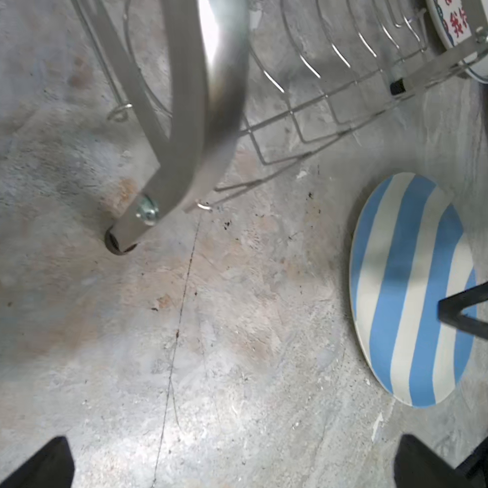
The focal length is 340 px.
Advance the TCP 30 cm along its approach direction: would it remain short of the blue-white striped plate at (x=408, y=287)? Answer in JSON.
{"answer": false}
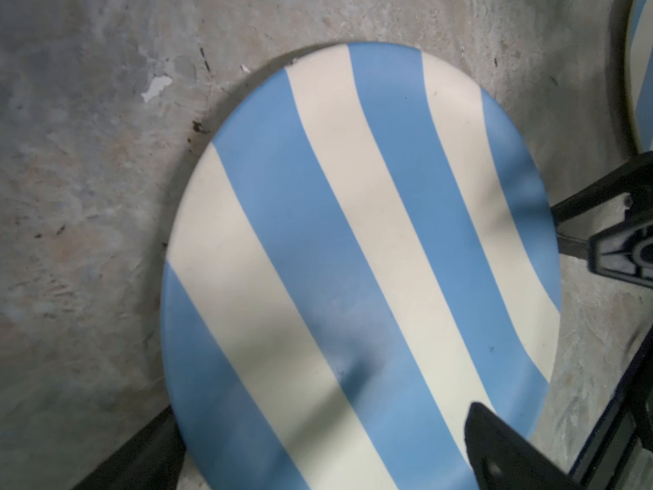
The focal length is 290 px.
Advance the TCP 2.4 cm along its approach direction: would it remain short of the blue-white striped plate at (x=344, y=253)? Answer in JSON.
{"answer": true}
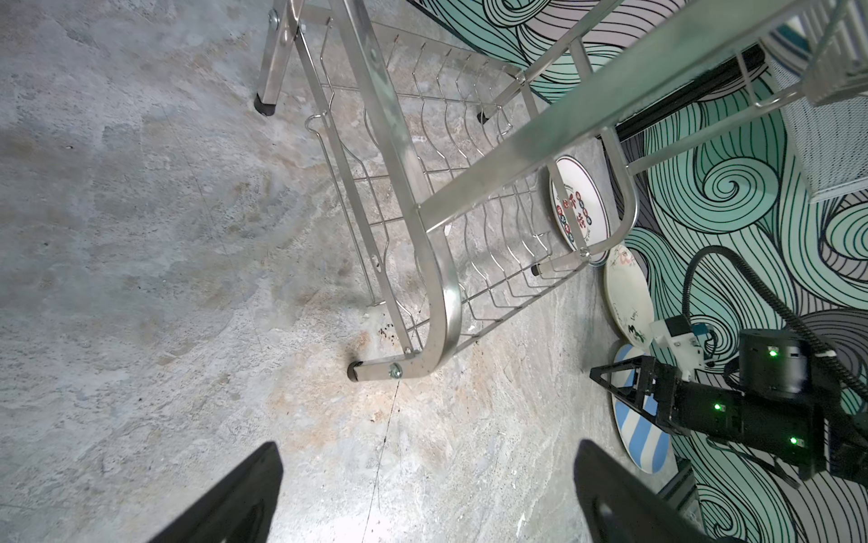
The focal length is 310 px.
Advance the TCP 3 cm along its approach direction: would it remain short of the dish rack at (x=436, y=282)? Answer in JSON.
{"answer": true}
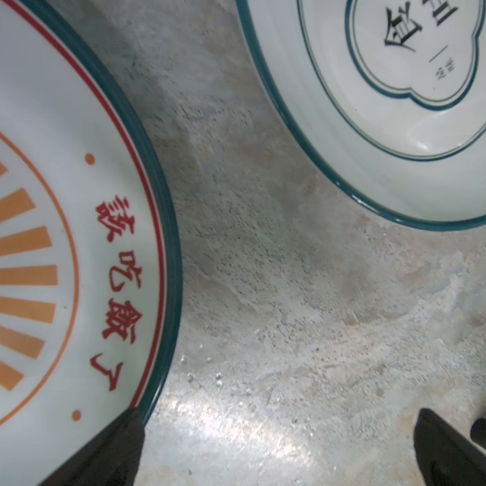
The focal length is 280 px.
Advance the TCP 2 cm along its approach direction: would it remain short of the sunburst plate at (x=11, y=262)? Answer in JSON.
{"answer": true}
